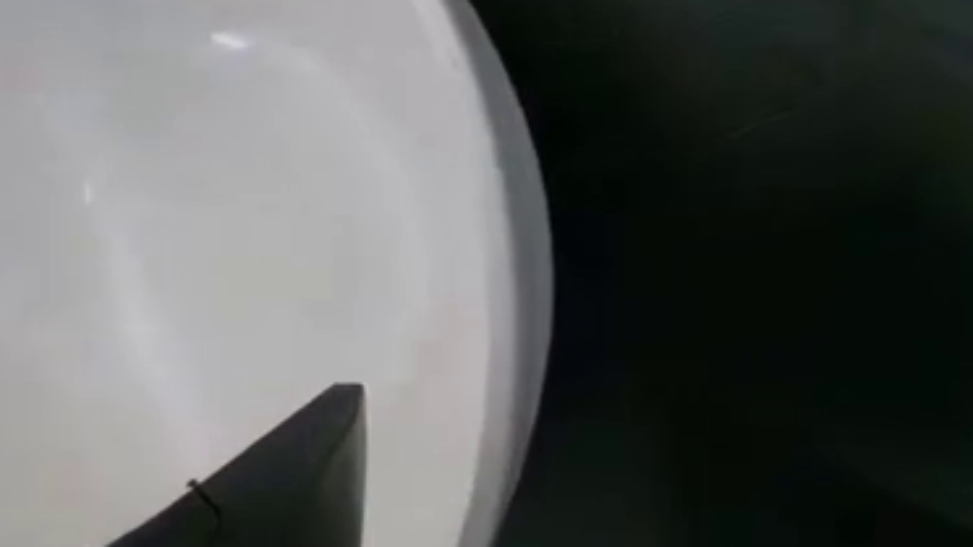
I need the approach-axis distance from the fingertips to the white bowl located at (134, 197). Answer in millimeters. 65 millimeters
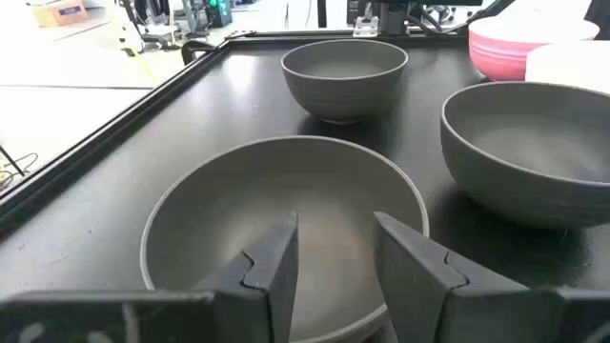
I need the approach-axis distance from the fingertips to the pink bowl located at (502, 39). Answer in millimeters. 342 millimeters
